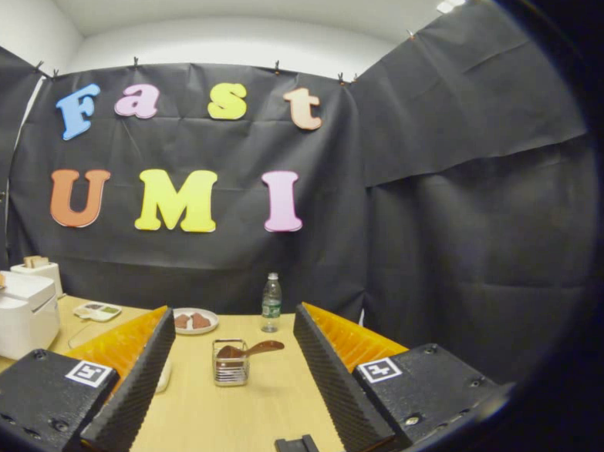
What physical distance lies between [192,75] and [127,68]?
385 millimetres

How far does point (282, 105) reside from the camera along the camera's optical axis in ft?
3.666

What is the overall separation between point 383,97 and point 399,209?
23.84 inches

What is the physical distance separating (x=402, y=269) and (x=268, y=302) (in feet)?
1.879

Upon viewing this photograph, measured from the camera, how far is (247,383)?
17.20 inches

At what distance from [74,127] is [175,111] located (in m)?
0.536

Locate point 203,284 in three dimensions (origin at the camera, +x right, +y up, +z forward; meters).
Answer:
(-0.394, -0.282, 0.942)

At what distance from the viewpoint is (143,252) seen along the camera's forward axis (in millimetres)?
867

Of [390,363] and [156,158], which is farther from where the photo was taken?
[156,158]

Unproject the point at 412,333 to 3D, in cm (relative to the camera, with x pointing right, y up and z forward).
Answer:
(48.5, -48.1, 85.4)

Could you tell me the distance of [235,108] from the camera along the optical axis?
1.042m

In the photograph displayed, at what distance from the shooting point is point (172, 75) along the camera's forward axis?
0.905 metres

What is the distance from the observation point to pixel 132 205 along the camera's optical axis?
86.2cm

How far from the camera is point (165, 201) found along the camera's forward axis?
91.9 cm

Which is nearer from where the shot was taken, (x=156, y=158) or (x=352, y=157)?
(x=156, y=158)

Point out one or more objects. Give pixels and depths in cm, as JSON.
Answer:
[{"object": "wooden spoon", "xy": [252, 349], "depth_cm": 41.7}, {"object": "chopstick holder", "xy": [229, 369], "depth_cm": 42.3}]

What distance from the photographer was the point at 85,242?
0.752m

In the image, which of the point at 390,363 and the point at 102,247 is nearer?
the point at 390,363
